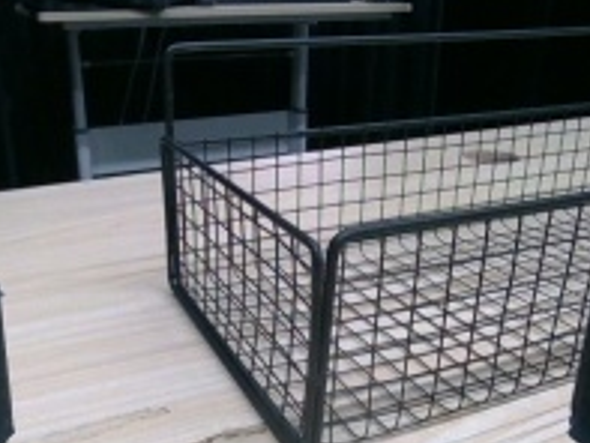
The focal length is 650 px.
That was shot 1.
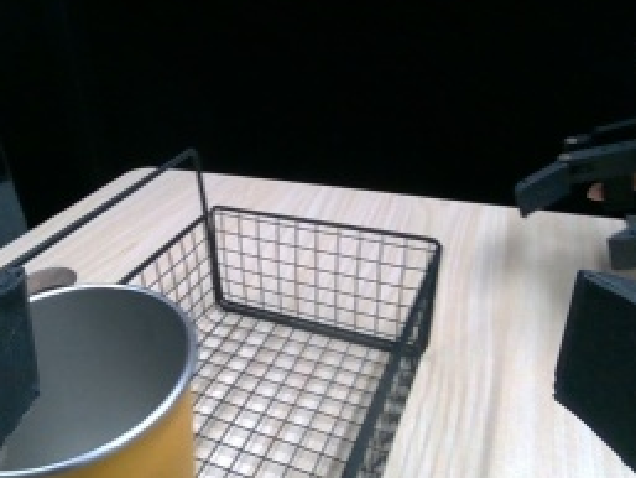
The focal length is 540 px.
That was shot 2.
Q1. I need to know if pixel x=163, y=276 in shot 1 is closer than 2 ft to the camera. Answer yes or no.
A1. yes

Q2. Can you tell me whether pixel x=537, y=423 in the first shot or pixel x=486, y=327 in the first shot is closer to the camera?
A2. pixel x=537, y=423 in the first shot

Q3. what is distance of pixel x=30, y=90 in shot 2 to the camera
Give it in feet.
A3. 4.4 ft

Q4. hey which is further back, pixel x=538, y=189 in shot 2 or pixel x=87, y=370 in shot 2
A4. pixel x=538, y=189 in shot 2

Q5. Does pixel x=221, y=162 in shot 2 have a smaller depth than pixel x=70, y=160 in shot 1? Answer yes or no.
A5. yes

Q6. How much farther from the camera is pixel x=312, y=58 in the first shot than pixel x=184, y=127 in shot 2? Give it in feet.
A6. 3.3 ft

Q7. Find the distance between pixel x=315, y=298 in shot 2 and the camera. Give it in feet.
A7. 1.3 ft

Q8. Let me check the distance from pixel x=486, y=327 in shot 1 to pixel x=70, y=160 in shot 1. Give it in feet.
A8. 6.1 ft

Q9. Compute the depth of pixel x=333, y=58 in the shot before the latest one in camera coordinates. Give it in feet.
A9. 8.4 ft

